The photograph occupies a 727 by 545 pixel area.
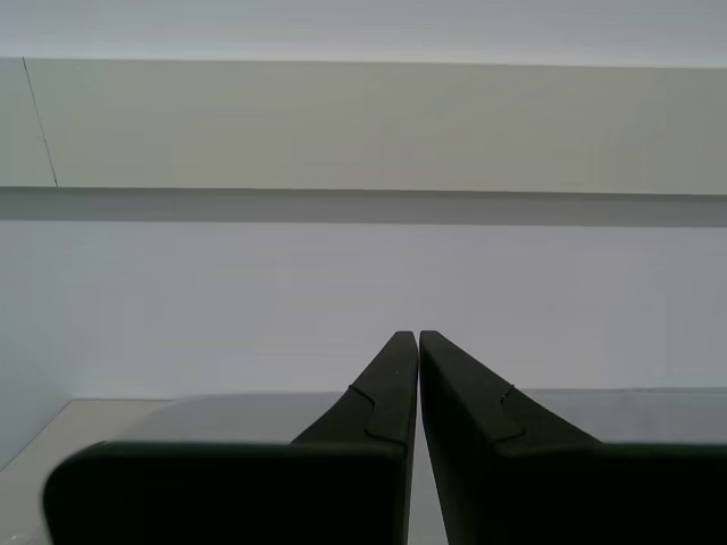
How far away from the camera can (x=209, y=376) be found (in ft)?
1.95

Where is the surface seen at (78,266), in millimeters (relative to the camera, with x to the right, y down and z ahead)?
(-350, -12, 529)

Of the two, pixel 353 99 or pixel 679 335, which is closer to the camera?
pixel 353 99

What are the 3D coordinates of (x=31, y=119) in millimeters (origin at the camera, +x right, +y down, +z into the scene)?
(-314, -144, 407)

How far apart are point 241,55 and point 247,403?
16.33 inches

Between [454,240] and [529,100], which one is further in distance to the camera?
[454,240]

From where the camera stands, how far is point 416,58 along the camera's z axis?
1.387 feet

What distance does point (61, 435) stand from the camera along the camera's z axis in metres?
0.53

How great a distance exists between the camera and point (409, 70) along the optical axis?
40.3cm

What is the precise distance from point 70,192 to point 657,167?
2.047 ft

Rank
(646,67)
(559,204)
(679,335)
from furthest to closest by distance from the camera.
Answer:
(679,335) > (559,204) > (646,67)

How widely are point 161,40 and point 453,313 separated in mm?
434

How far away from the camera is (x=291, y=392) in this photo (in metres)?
0.61

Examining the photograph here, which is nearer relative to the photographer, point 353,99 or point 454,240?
point 353,99

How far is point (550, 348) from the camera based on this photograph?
0.59 meters

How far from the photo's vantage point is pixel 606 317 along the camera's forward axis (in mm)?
576

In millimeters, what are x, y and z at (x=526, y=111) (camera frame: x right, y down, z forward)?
(145, -155, 419)

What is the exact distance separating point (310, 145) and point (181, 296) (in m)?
0.26

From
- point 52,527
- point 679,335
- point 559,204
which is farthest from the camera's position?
point 679,335

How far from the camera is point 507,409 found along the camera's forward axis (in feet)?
0.21

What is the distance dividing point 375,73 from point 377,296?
10.25 inches

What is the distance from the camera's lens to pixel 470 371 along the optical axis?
0.08 m

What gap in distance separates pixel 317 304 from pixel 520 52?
35.6 centimetres
